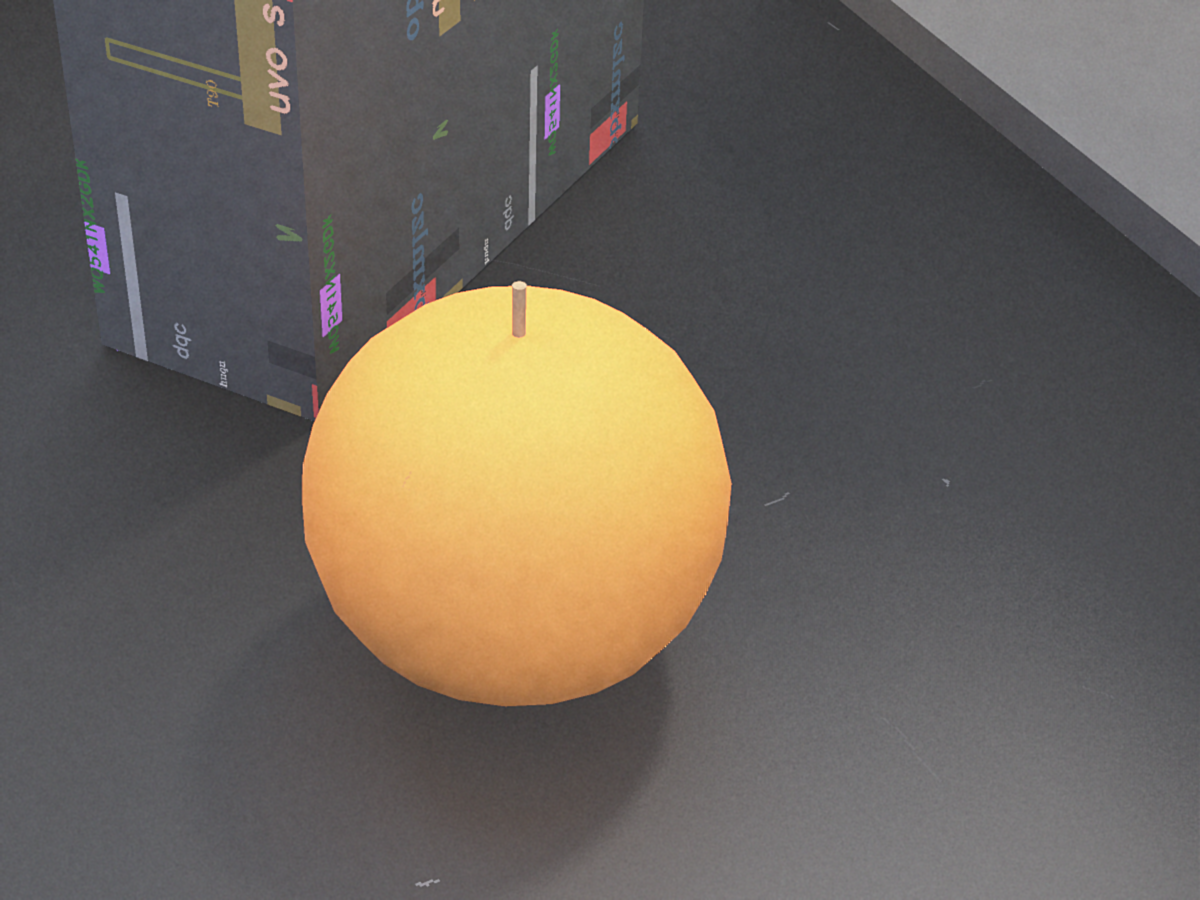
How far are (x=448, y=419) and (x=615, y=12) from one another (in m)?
0.217

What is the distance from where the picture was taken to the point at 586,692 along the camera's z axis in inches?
14.76

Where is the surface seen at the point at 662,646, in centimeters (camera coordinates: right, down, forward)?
(1.1, 3.6, 37.5)

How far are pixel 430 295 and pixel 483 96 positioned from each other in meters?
0.049

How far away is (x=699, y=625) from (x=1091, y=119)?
224 mm

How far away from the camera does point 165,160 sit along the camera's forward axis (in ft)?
1.435

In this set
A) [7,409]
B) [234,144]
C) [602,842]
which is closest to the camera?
[602,842]

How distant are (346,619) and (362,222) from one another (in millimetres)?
110

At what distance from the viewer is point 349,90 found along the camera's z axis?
16.80 inches

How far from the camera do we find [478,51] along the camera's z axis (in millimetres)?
473

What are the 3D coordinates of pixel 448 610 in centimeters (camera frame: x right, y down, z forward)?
(-2.6, 2.8, 35.2)

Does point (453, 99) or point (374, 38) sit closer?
point (374, 38)

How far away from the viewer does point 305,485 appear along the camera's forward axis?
1.226 ft

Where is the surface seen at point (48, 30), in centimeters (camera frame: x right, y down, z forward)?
(-16.3, -12.4, 60.6)

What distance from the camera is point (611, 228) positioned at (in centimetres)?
53.0

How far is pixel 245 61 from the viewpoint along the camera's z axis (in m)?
0.411

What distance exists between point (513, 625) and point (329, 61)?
0.132 metres

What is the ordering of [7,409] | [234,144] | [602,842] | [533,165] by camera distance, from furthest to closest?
[533,165] > [7,409] > [234,144] > [602,842]

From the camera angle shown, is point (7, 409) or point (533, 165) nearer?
point (7, 409)

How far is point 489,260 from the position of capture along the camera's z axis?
0.514 m

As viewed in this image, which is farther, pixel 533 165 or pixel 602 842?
pixel 533 165

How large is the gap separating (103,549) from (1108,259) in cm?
26.4

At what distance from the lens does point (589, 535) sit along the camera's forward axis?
349mm
